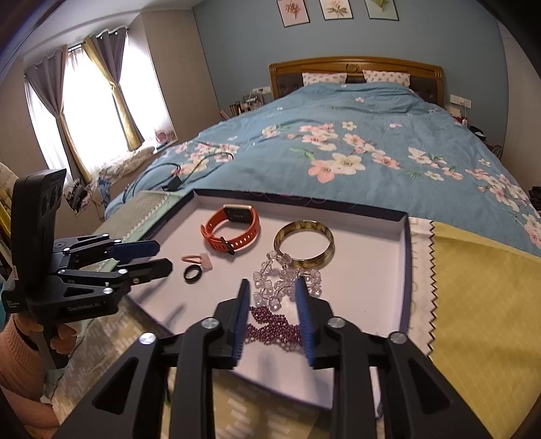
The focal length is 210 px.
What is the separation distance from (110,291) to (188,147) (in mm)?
1062

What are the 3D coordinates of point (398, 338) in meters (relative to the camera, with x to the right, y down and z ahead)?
(0.050, 0.041, 0.062)

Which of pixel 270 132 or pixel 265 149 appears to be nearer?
pixel 265 149

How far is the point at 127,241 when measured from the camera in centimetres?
29.4

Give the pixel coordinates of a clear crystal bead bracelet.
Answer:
(281, 287)

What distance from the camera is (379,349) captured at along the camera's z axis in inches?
2.55

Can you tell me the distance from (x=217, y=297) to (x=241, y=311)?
108 mm

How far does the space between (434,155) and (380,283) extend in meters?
0.669

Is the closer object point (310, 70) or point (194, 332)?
point (194, 332)

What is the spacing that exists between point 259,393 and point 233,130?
3.896 ft

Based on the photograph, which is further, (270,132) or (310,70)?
(310,70)

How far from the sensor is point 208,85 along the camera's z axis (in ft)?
7.173

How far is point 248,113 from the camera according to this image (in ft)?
4.193

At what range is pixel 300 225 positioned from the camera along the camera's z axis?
0.232 m

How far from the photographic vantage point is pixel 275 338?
149 millimetres

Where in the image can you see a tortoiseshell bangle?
(304, 243)

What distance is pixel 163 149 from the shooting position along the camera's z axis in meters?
2.011

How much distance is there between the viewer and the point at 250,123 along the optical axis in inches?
40.59

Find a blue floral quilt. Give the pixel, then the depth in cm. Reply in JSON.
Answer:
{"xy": [355, 135], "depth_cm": 62.9}

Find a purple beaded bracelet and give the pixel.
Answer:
(274, 329)

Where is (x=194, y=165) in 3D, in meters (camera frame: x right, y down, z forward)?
(-0.312, -0.278, 0.774)
